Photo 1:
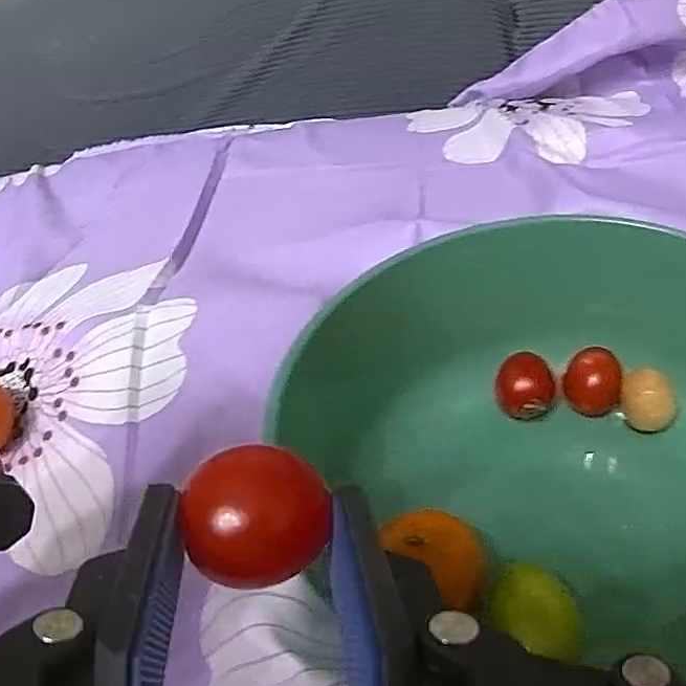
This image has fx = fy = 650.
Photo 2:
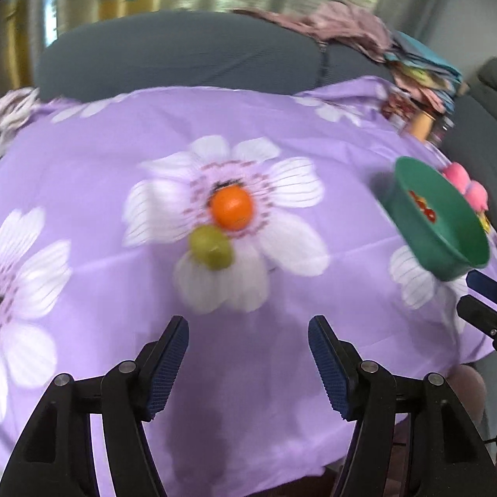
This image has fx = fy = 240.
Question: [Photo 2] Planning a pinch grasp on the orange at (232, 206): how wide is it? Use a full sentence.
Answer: Side to side, the width of the orange at (232, 206) is about 0.045 m.

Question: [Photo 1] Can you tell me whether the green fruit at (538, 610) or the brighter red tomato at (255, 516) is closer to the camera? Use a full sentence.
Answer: Comparing how far the green fruit at (538, 610) and the brighter red tomato at (255, 516) are from the camera, the nearer is the brighter red tomato.

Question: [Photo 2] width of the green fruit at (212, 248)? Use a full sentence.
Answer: The width across the green fruit at (212, 248) works out to 0.037 m.

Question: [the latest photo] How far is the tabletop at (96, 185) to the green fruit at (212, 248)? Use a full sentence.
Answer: The straight-line distance between the tabletop at (96, 185) and the green fruit at (212, 248) is 0.176 m.

